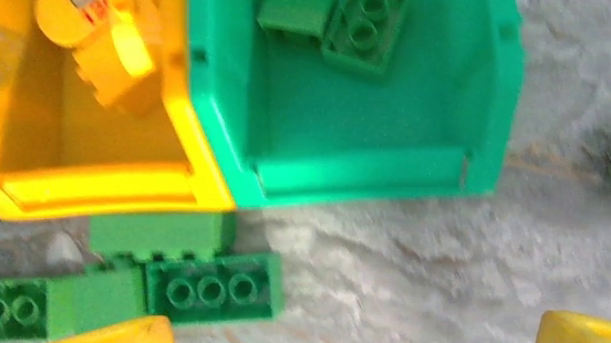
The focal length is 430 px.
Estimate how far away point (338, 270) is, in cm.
23.0
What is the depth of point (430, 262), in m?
0.226
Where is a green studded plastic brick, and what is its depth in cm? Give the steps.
Location: (231, 288)
Opposite edges: (147, 295), (281, 285)
Apparent size = √((281 - 147)² + (295 - 285)²) = 134 px
True size ≈ 6.6 cm
Depth = focal length · true size / apparent size = 430 · 6.6 / 134 = 21.2 cm
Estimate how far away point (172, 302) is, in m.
0.213
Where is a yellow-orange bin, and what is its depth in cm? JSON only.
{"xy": [74, 155], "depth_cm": 24.2}
